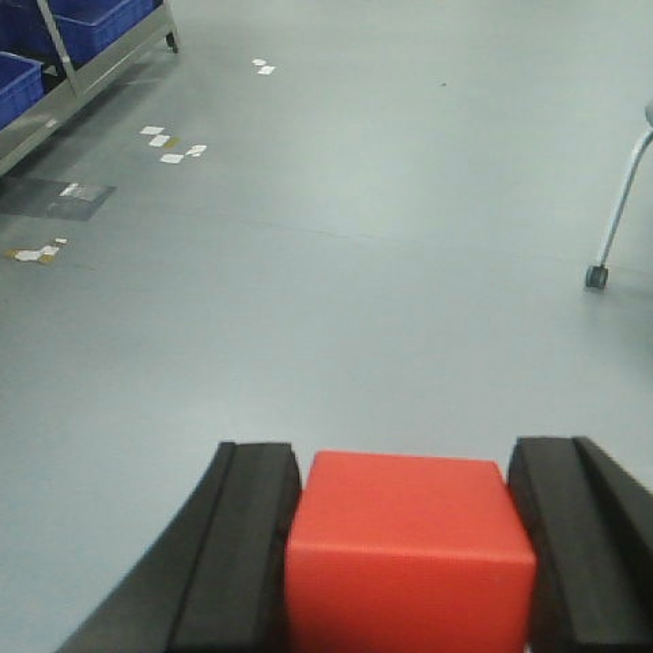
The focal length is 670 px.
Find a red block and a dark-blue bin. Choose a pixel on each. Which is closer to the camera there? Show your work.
Red block: pixel (412, 558), depth: about 9.6 cm
Dark-blue bin: pixel (4, 85), depth: about 197.8 cm
Depths: 9.6 < 197.8
Answer: red block
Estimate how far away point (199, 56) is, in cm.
257.6
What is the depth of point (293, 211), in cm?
182.0
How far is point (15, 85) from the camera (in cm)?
186.9
